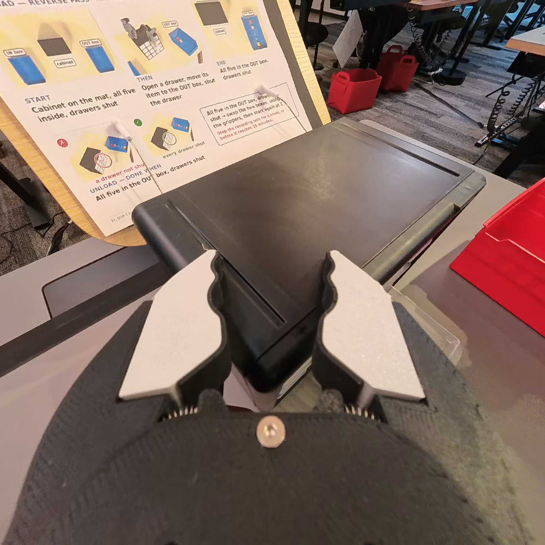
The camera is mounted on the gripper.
Operator: Give the depth of pixel x=229, y=155 relative to the camera. Report lengths in cm. Number only.
Robot: 26
Operator: Need depth of pixel x=433, y=108 from the camera. Report lengths in cm. Number only.
Robot: 255
Operator: From the camera, how far is pixel x=433, y=319, in cm? Number only.
Robot: 35
Operator: Ranking pixel x=37, y=226 and pixel x=242, y=103 by distance from the camera, which comes out farther?
Robot: pixel x=37, y=226
Operator: Looking at this photo, what's the depth of pixel x=530, y=97, in cm? Number only.
Robot: 199
Operator: Give me the depth of pixel x=199, y=322. Report lengths in cm. Number only.
Robot: 8
Operator: how far is pixel x=433, y=108 from pixel x=433, y=319 in real life
Report lengths in cm. Number only.
Robot: 330
